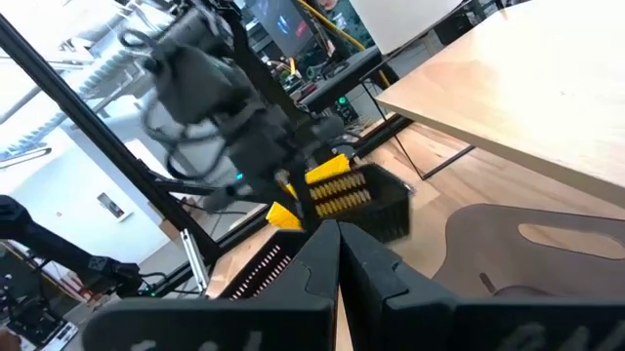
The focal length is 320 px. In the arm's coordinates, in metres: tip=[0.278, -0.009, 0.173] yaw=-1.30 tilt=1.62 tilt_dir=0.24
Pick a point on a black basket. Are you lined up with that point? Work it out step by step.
Black basket: at (268, 263)
Going straight down, the gripper lands at: (396, 306)
Gap right in the image ≈ -0.189 m
Gap up in the image ≈ 0.324 m
Image right, in the arm's axes = (cos(yaw), sin(yaw)) = (cos(-1.30), sin(-1.30)) = (0.267, -0.964)
Image up, in the arm's axes = (-sin(yaw), cos(yaw)) = (0.964, 0.267)
Move = gap right · image right + gap up · image up = -0.189 · (0.267, -0.964) + 0.324 · (0.964, 0.267) = (0.262, 0.269) m
New position = tip + move = (0.278, -0.009) + (0.262, 0.269) = (0.540, 0.260) m
Distance to move = √(0.262² + 0.269²) = 0.376 m
Lined up (within 0.02 m)? 0.376 ≥ 0.02, so no
